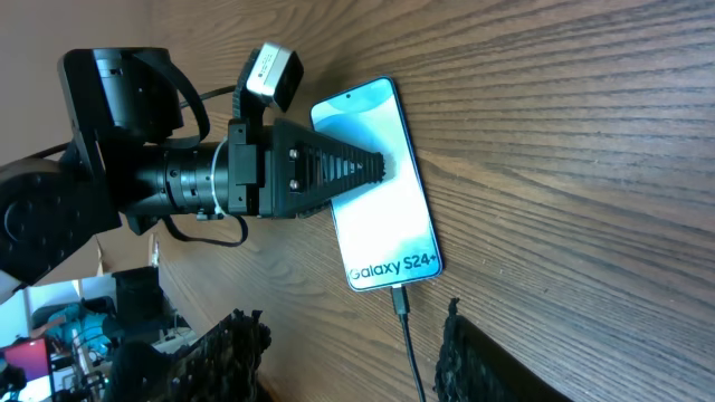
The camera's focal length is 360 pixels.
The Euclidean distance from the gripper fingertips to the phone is 198 millimeters.
